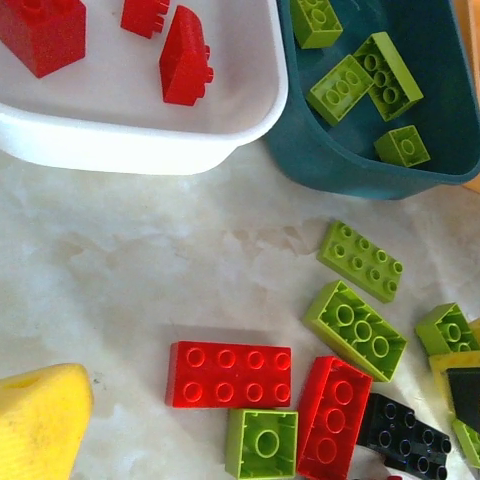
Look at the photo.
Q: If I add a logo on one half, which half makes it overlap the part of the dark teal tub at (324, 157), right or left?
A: right
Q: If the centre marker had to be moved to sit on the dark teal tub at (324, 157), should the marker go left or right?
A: right
